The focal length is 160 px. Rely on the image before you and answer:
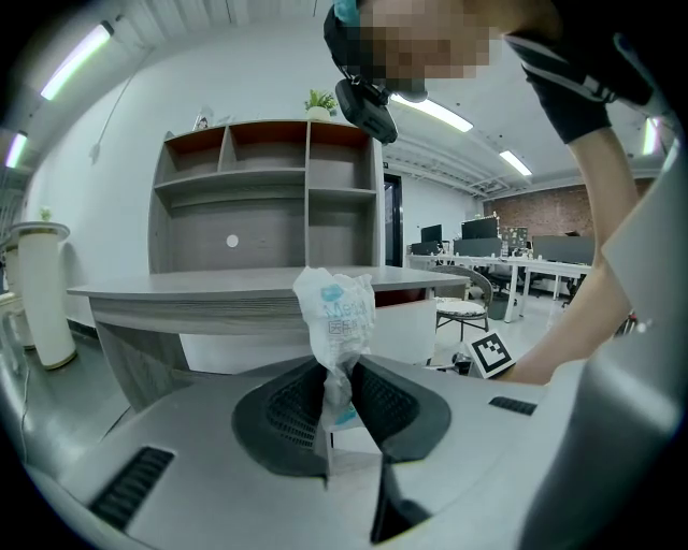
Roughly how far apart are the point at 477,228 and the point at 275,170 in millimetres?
2809

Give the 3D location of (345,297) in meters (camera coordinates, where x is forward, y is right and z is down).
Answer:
(0.095, 0.002, 0.013)

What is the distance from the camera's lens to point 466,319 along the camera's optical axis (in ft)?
2.75

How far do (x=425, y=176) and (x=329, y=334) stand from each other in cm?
496.3

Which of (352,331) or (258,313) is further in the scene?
(258,313)

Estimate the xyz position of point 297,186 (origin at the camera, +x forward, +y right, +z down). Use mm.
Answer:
(595, -186, -359)

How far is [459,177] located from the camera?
143.94 inches

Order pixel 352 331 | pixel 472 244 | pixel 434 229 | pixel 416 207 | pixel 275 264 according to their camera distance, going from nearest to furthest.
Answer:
pixel 352 331
pixel 275 264
pixel 472 244
pixel 434 229
pixel 416 207

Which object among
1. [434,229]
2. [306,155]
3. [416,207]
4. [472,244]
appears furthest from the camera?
[416,207]

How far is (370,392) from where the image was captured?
8.1 cm

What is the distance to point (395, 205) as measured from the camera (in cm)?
397.8

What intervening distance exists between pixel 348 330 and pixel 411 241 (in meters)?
4.36

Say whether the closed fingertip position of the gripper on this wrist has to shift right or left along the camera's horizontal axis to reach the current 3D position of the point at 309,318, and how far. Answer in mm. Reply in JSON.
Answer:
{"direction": "left", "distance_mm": 28}

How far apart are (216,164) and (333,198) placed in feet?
1.75

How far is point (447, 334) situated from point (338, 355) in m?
1.83

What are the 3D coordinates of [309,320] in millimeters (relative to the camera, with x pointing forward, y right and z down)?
(91, -20, 27)

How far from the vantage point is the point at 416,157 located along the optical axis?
3.14 meters

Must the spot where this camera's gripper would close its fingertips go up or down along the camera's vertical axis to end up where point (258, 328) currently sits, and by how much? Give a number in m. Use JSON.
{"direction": "down", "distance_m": 0.033}

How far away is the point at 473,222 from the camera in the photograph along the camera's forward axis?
2.10 meters

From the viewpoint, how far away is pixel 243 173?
0.45m

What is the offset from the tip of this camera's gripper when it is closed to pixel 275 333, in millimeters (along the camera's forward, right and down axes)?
(137, -119, 45)

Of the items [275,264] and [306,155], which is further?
[275,264]

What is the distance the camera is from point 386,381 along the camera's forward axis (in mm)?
70

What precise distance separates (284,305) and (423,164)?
4.79 m

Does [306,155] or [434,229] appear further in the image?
[434,229]

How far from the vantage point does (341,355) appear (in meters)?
0.09

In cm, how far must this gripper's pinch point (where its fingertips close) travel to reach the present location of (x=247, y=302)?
17.7
